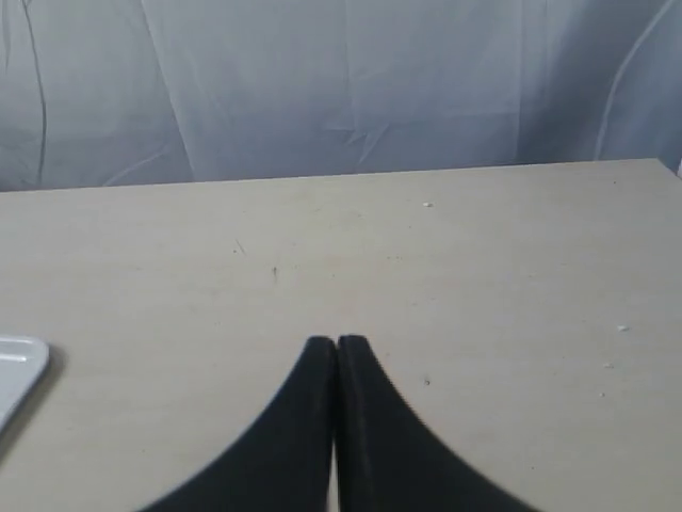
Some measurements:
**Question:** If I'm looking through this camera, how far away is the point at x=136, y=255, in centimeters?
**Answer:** roughly 52.7 cm

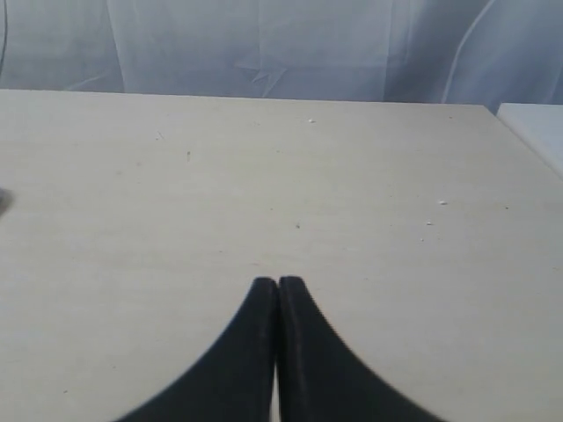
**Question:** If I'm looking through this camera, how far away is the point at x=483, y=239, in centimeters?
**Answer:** roughly 41.3 cm

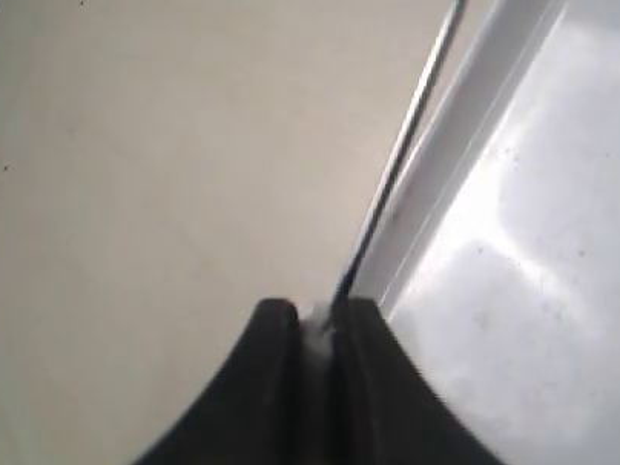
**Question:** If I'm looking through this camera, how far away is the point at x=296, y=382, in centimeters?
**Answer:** roughly 9.7 cm

